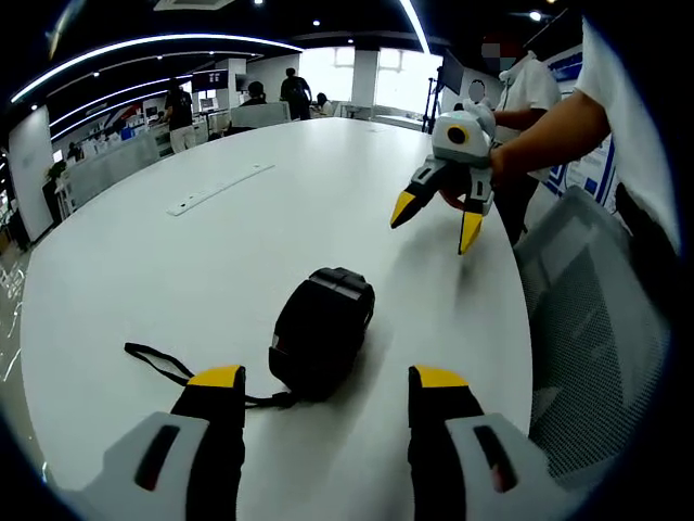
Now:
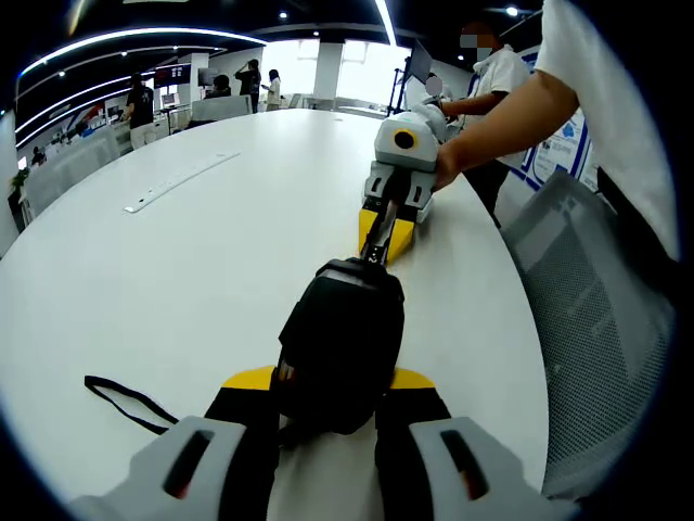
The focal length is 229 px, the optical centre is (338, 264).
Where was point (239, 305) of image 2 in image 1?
[264, 296]
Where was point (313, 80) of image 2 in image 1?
[351, 88]
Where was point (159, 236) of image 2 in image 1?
[201, 236]
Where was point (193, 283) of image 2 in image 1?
[228, 277]
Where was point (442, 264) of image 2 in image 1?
[446, 275]
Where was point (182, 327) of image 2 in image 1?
[216, 310]
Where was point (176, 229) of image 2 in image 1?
[216, 232]
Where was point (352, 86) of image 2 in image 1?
[389, 94]
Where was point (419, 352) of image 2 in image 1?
[406, 348]
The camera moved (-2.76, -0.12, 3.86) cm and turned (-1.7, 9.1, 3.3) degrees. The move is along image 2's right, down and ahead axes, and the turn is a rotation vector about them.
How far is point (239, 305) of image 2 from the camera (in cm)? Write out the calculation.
Same point in image 1: (264, 296)
Lens distortion: too large to triangulate
Depth by eye ≈ 16.7 cm
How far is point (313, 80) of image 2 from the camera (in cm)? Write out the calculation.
Same point in image 1: (351, 88)
Lens distortion: too large to triangulate
Depth by eye ≈ 416.1 cm
